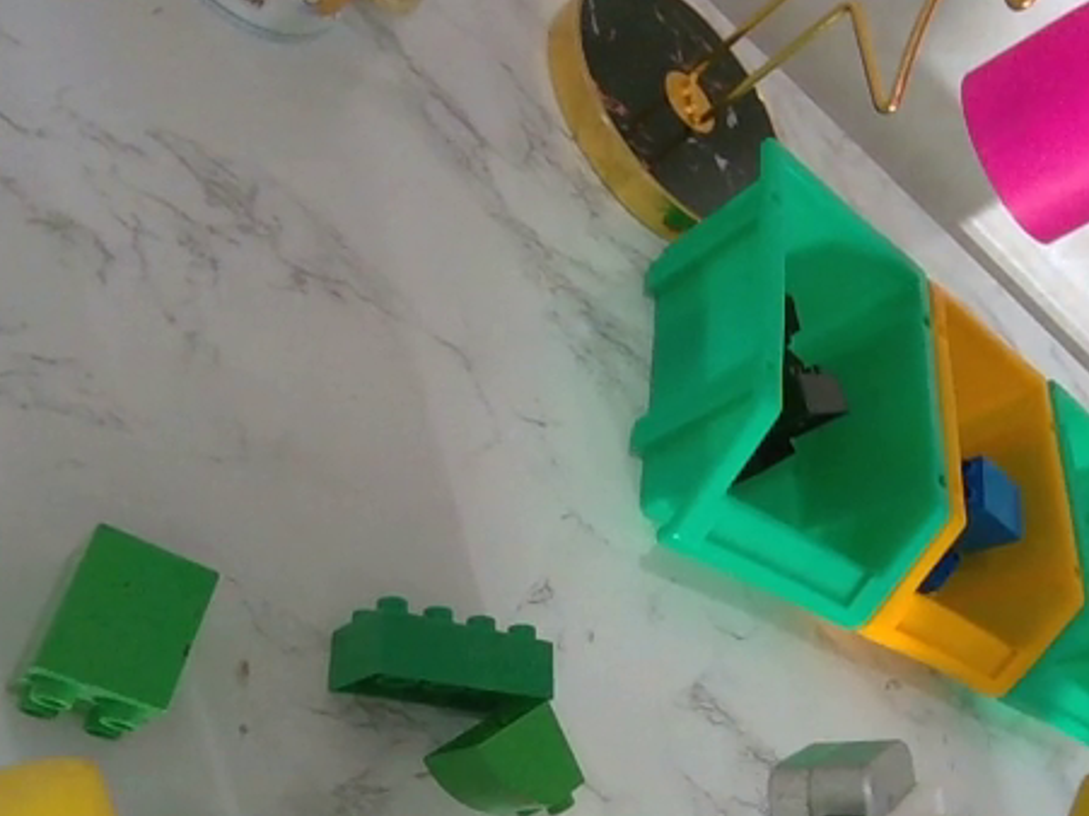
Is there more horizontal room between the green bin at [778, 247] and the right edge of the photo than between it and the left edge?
no

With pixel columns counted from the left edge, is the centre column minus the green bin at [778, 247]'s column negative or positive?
negative

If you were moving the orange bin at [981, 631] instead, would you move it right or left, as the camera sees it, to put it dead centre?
left

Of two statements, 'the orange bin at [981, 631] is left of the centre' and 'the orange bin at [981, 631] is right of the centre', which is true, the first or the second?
the second

